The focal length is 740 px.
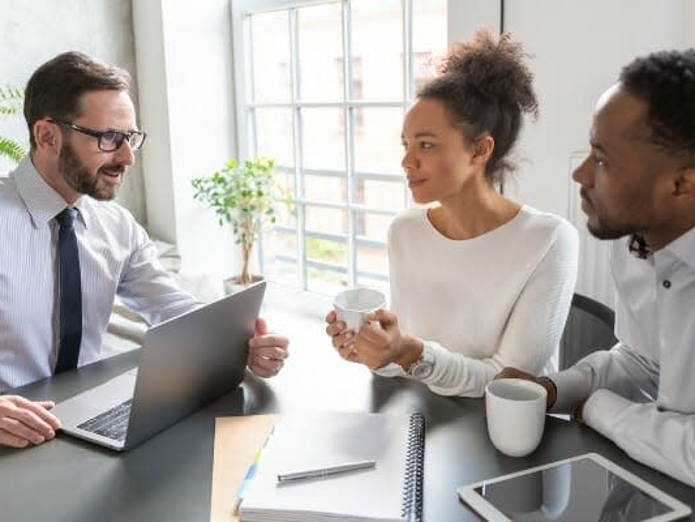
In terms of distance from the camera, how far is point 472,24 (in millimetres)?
2283

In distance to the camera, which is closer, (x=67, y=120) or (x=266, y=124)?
(x=67, y=120)

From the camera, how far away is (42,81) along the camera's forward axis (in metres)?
1.66

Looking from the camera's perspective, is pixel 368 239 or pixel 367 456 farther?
pixel 368 239

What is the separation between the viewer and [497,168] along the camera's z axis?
1.71m

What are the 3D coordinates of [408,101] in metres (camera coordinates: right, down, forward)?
(0.23, -0.60, 2.76)

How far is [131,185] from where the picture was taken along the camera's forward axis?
3.36 meters

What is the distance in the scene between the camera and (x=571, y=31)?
2.09m

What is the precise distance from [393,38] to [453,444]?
202 centimetres

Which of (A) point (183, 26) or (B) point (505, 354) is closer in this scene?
(B) point (505, 354)

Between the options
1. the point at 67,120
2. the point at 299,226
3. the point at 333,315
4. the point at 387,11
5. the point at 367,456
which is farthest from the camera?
the point at 299,226

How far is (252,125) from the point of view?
3.40m

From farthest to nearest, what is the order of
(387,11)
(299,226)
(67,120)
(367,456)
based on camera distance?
(299,226) → (387,11) → (67,120) → (367,456)

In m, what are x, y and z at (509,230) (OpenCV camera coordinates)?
(0.35, -0.07, 1.60)

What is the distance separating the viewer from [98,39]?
313cm

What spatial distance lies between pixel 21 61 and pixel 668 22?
7.67 ft

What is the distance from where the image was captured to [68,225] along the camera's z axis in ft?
5.31

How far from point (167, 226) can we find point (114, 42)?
84 centimetres

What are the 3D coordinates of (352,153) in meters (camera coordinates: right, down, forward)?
(0.02, -0.44, 3.03)

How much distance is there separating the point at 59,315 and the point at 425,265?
82 cm

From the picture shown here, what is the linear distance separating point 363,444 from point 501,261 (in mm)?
625

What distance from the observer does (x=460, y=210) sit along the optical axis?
1.68 m

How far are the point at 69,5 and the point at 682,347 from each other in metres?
2.77
